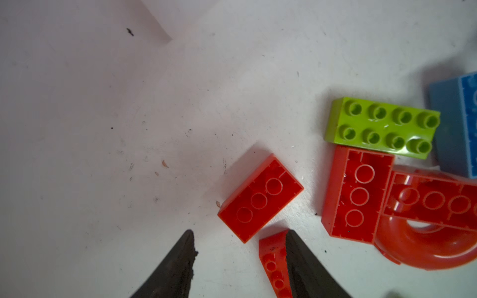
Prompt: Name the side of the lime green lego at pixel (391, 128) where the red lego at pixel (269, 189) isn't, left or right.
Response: Right

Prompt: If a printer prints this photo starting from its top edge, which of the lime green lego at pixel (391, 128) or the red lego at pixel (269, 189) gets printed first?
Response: The lime green lego

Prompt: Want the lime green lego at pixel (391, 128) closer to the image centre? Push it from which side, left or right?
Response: Right

